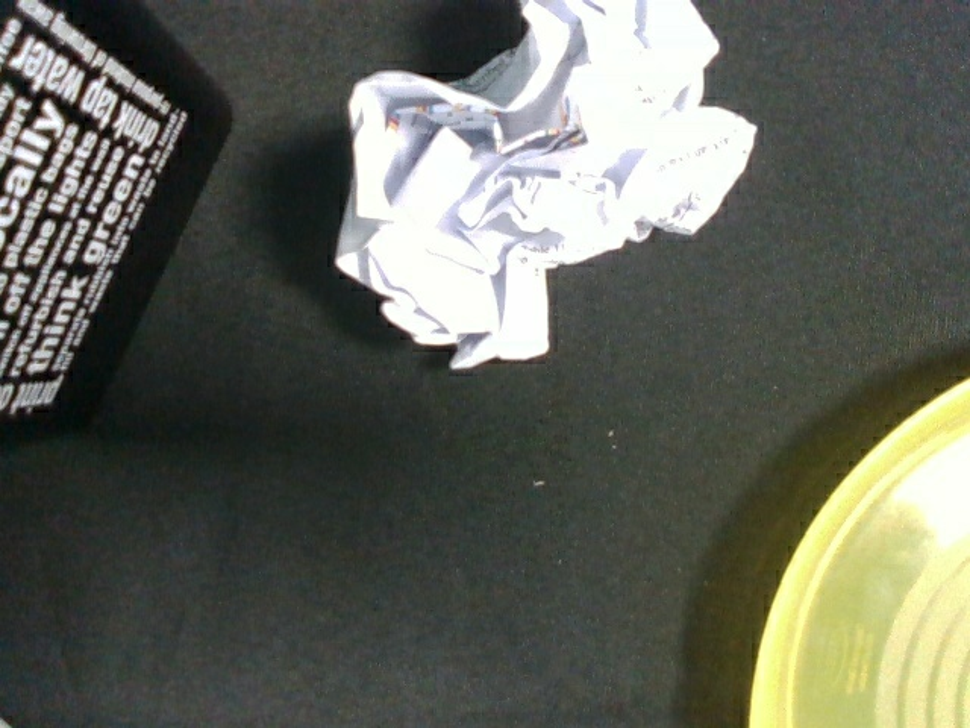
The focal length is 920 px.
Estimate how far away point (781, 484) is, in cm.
23.0
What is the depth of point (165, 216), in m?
0.21
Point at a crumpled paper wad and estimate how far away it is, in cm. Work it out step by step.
Location: (531, 182)
Edge pixels: (341, 273), (703, 91)
Apparent size = √((703 − 341)² + (273 − 91)²) = 405 px
True size ≈ 8.4 cm
Distance = focal length × true size ÷ apparent size = 920 × 8.4 ÷ 405 = 19.1 cm
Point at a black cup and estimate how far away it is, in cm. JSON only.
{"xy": [84, 213], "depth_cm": 17.7}
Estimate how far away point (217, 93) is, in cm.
21.8
